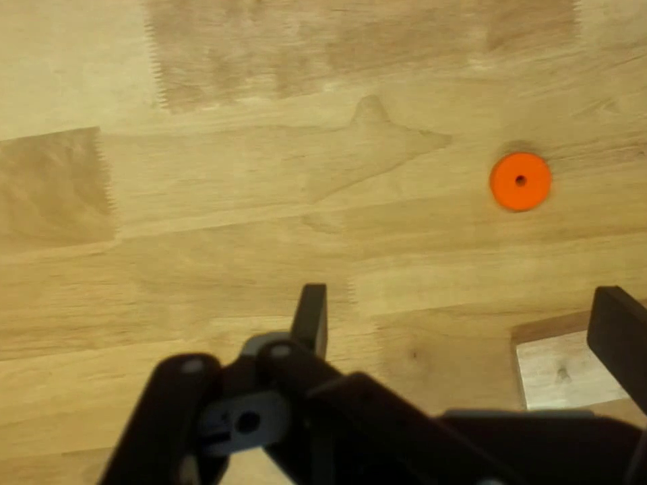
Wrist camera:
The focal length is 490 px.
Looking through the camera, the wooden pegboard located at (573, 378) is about 14 inches away.
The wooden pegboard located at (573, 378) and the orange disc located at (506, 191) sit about 6 inches from each other.
